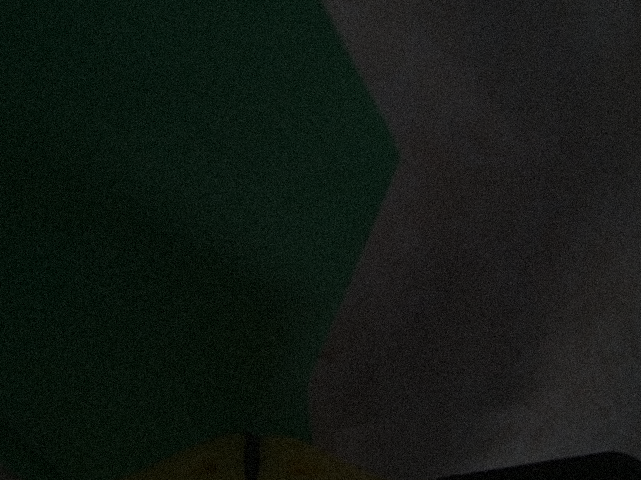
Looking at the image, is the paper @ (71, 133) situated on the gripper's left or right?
Looks like left.
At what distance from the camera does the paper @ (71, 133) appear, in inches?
Estimated at 2.5 inches.
